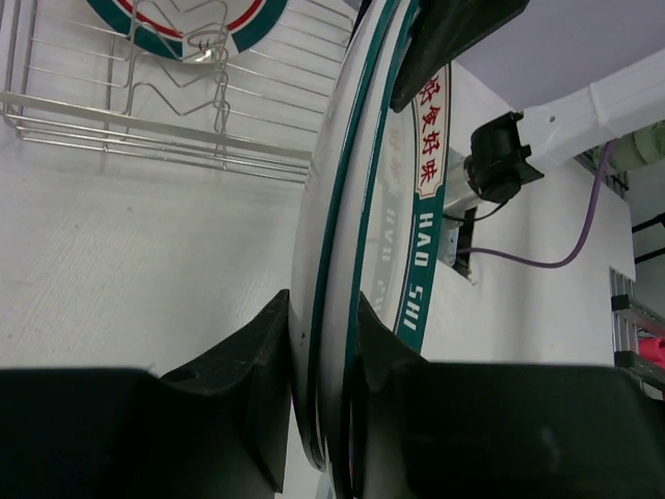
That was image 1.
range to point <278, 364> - 11.0 centimetres
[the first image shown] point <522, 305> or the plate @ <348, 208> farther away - point <522, 305>
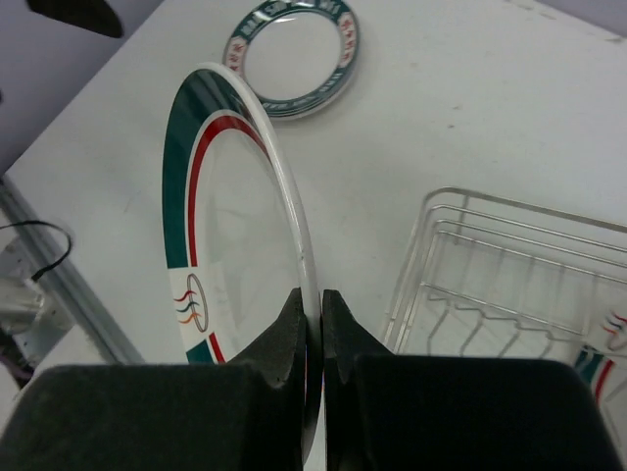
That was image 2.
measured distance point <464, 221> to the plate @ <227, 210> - 31.2 centimetres
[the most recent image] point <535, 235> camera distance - 42.4 centimetres
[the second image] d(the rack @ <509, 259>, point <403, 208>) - 13.2 centimetres
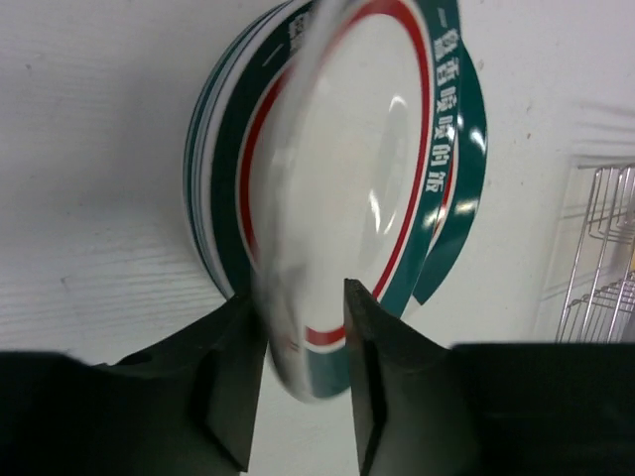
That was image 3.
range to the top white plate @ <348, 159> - 23.8 centimetres
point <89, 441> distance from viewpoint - 4.1 centimetres
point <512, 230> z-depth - 40.3 centimetres
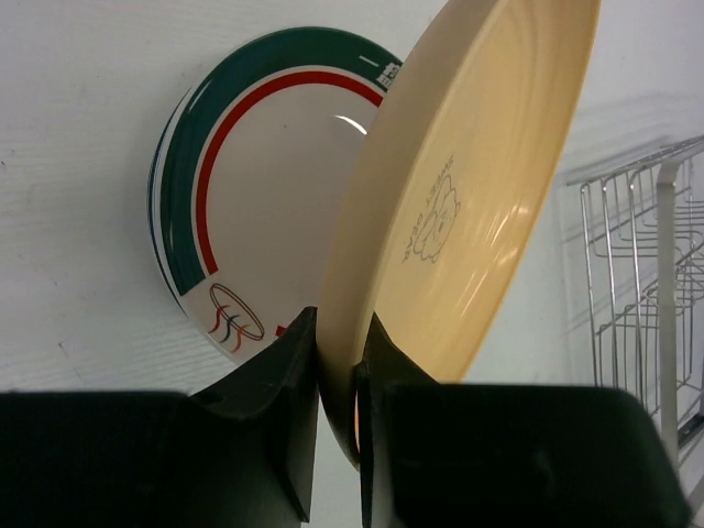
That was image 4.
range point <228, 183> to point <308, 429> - 16.0 centimetres
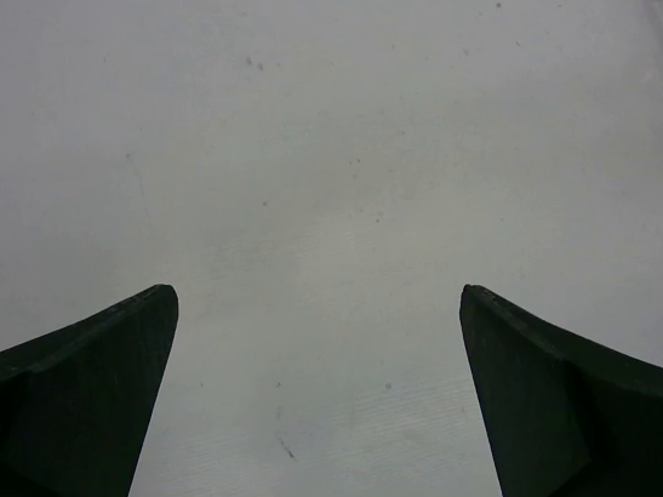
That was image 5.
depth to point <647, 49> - 50.0 centimetres
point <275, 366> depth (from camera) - 38.7 centimetres
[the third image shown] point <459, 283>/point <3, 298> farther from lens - point <459, 283>
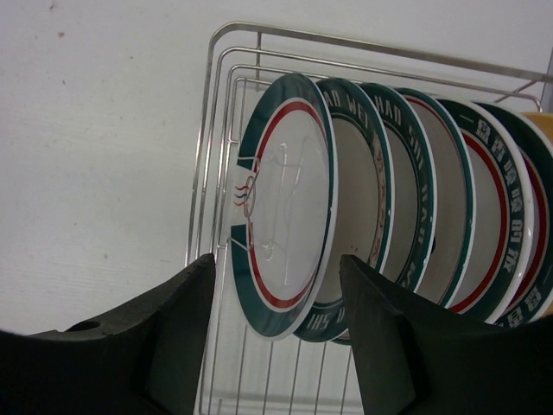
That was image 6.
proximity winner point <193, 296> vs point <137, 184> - point <193, 296>
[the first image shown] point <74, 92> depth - 37.9 centimetres
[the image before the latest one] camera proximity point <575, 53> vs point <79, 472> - point <79, 472>
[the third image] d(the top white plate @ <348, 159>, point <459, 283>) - 20.0 centimetres
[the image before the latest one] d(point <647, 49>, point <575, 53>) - 8.8 centimetres
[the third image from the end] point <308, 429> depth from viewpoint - 10.3 centimetres
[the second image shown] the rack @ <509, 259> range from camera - 42.4 centimetres
